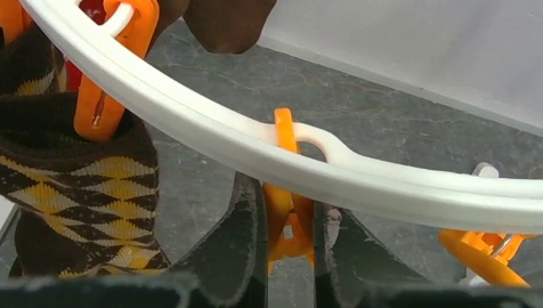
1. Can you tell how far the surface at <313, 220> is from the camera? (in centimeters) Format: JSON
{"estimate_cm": 10.9}
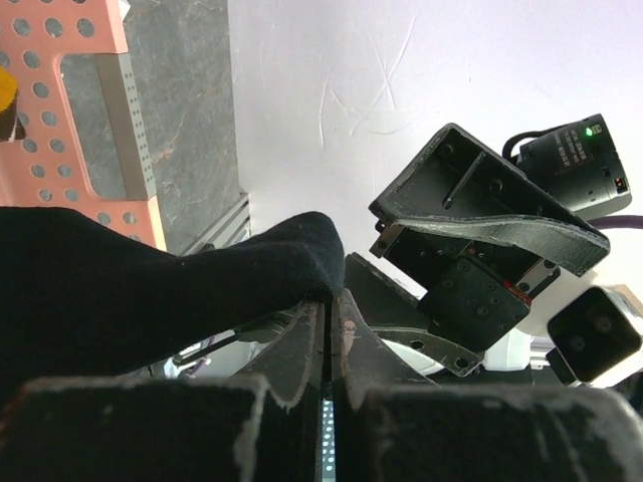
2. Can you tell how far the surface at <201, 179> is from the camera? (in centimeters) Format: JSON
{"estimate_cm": 56.2}
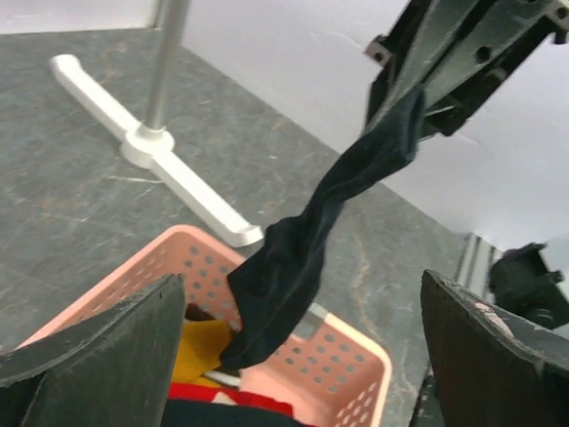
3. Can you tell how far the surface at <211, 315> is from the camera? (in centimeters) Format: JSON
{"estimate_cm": 39.4}
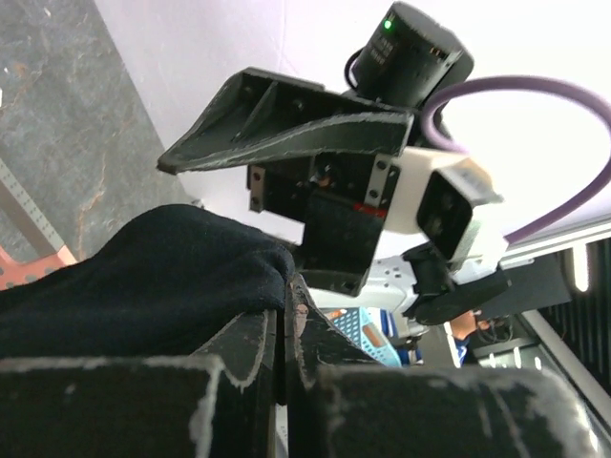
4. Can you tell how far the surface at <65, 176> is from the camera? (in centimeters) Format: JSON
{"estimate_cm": 42.6}
